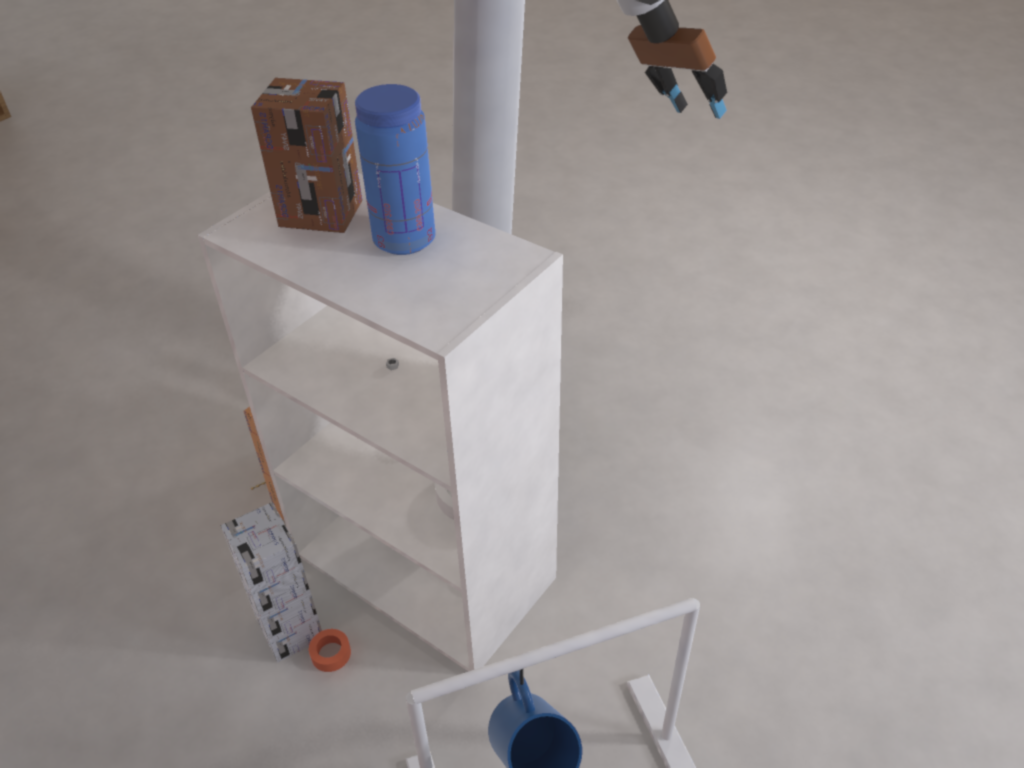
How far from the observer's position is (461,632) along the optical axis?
121.3cm

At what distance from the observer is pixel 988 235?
1.845 meters

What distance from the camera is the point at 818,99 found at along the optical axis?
2272 millimetres

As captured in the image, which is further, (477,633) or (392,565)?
(392,565)

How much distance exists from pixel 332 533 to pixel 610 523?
1.318 feet

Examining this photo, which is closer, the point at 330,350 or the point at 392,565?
the point at 330,350

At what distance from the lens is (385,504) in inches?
44.95

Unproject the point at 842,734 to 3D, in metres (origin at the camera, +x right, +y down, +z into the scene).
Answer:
(0.396, 0.420, 1.111)

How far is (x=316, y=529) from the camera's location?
52.06 inches

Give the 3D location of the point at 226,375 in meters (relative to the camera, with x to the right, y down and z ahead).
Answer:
(-0.491, -0.015, 1.593)

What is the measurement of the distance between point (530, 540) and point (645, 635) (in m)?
0.215

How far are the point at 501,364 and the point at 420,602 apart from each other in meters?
0.486

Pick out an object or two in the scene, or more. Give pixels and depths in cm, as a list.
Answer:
- jar (395,168): 83.8 cm
- mug (536,736): 96.6 cm

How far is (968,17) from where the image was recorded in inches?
102.52

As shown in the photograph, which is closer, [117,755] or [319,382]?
[319,382]

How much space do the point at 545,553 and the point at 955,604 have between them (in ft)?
1.818

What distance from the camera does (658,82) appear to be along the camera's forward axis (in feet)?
4.954

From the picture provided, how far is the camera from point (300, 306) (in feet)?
3.616
